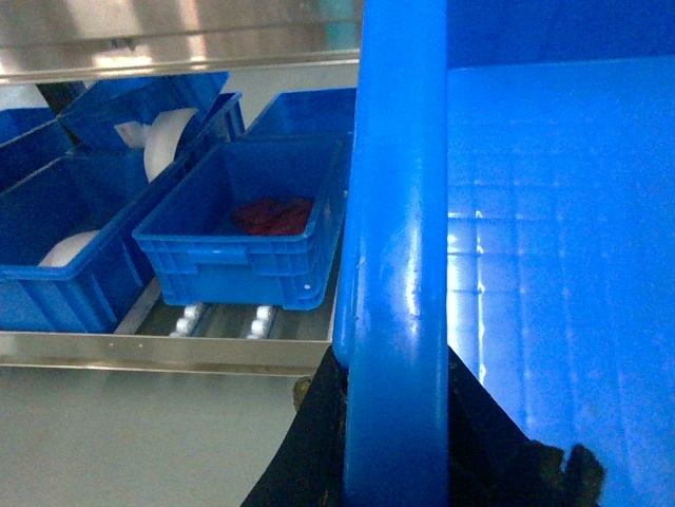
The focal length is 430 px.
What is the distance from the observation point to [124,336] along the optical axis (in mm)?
773

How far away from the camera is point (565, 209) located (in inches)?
9.40

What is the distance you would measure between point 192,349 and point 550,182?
68.5 cm

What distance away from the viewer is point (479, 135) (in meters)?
0.256

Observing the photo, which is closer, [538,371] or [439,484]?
[439,484]

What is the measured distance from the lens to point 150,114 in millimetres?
1069

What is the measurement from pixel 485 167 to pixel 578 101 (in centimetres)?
7.2

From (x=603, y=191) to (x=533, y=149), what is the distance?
0.148 feet

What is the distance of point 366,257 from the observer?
75 millimetres

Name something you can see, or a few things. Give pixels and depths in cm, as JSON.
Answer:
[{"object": "steel roller shelf", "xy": [159, 350], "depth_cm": 77.9}]

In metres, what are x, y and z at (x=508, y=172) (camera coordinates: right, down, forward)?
(0.093, -0.053, 0.248)

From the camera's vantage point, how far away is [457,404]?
0.070 meters

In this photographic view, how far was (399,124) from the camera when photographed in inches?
3.22

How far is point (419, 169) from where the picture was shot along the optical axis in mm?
79

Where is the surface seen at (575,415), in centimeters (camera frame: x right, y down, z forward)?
(10.7, 7.2, 20.2)

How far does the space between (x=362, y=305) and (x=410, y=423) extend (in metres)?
0.020

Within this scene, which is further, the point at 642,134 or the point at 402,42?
the point at 642,134

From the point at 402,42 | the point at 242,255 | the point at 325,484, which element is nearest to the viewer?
the point at 325,484
